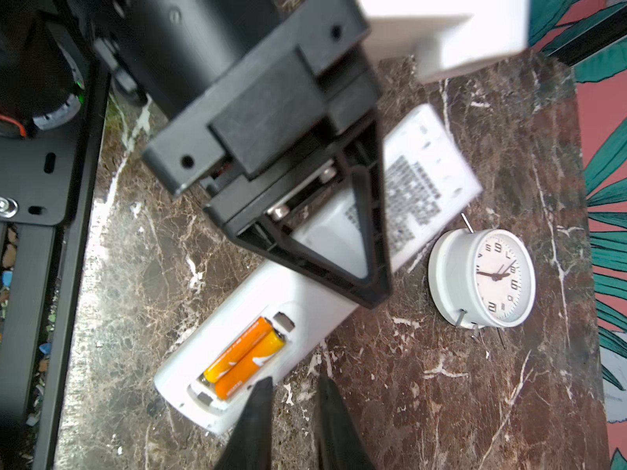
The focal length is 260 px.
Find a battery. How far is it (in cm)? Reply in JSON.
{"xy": [270, 345], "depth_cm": 12.9}
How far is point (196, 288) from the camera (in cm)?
23.5
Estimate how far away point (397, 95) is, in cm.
33.7
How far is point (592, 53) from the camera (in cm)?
48.5
